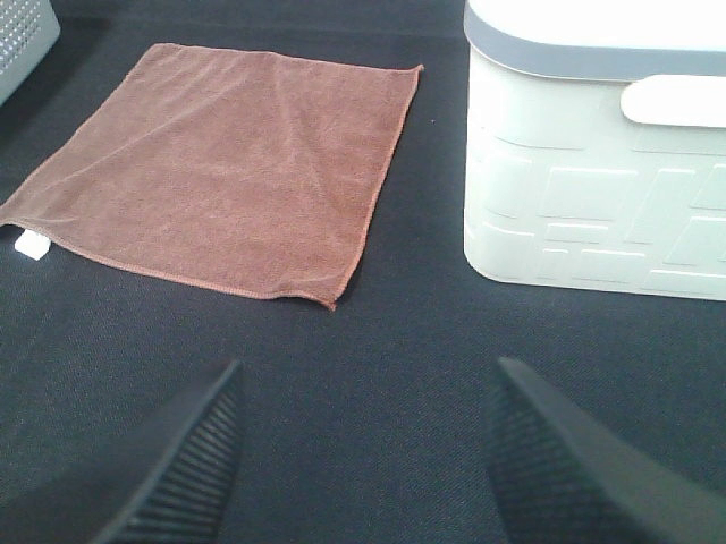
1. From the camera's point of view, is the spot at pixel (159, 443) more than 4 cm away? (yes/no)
Yes.
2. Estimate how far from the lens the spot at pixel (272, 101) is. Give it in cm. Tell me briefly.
It's roughly 59.2 cm from the lens.
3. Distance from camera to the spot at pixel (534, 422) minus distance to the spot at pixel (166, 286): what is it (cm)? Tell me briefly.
Depth difference is -34.6 cm.
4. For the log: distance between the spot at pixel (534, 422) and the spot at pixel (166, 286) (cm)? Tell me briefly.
About 39.0 cm apart.
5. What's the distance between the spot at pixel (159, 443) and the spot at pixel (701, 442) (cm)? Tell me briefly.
36.9 cm or so.
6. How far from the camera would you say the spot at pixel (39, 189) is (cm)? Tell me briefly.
Somewhere near 51.5 cm.
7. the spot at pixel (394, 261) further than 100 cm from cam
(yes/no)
No.
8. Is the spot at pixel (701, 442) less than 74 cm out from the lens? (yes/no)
Yes.
